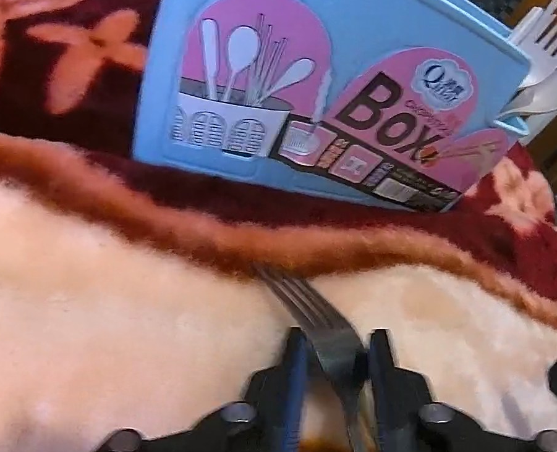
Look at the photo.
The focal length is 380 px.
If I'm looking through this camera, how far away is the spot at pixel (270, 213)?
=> About 0.161 m.
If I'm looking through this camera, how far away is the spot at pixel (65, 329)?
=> About 0.102 m.
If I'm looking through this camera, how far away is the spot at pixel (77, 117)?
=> About 0.159 m.
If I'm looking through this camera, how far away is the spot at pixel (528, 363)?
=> About 0.162 m.
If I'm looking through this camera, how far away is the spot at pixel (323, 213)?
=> About 0.173 m.
